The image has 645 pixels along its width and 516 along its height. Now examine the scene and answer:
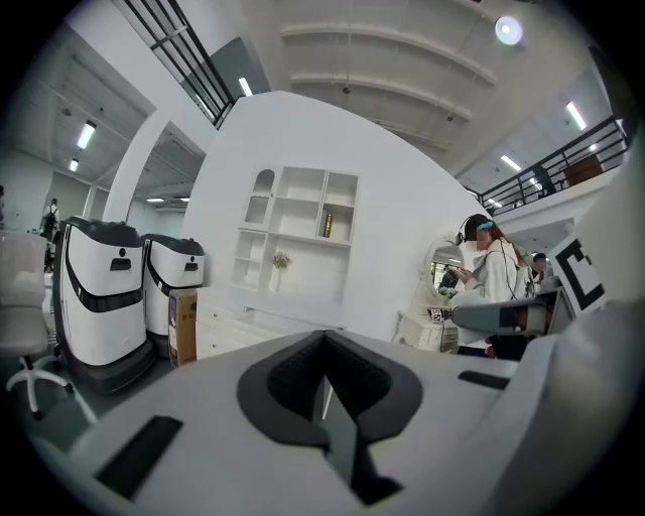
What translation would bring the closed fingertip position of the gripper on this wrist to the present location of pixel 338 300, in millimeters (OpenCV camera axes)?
(133, 347, 1280)

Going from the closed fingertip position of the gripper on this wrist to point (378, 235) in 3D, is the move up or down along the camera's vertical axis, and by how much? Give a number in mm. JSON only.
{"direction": "up", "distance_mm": 276}

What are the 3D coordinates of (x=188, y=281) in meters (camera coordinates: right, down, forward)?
(-1.208, 0.213, 1.107)

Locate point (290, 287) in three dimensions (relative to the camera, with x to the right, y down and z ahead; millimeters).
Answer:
(-309, 284, 1426)

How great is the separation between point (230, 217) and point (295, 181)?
2.664 feet

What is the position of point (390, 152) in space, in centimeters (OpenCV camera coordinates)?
(78.4, -122.9, 148.1)

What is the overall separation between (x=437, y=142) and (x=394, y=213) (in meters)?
4.41

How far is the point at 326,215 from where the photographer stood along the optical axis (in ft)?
4.19

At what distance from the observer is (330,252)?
1.43 m

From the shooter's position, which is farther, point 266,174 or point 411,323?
point 266,174

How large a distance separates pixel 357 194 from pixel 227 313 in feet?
4.29

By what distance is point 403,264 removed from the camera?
1.40m

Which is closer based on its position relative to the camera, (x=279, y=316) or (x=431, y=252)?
(x=279, y=316)

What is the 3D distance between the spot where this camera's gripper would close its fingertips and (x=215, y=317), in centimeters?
106.5

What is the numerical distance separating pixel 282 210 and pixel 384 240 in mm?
1045

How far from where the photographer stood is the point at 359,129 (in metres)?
1.51

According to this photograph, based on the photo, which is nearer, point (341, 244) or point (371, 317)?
point (341, 244)

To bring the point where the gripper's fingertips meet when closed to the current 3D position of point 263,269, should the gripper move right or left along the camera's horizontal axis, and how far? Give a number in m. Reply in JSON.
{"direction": "left", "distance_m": 0.514}

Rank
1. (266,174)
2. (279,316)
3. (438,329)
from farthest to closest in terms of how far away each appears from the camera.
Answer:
(266,174) → (438,329) → (279,316)

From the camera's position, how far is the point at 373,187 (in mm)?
1454

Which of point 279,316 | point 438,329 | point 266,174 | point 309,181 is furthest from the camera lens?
point 309,181

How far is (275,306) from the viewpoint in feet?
2.98

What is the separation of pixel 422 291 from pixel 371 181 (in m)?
1.24

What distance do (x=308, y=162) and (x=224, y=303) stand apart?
5.094 feet

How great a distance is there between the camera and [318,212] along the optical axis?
1.21 metres

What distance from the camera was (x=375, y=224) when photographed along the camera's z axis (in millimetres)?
1431

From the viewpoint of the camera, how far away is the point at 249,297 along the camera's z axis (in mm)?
972
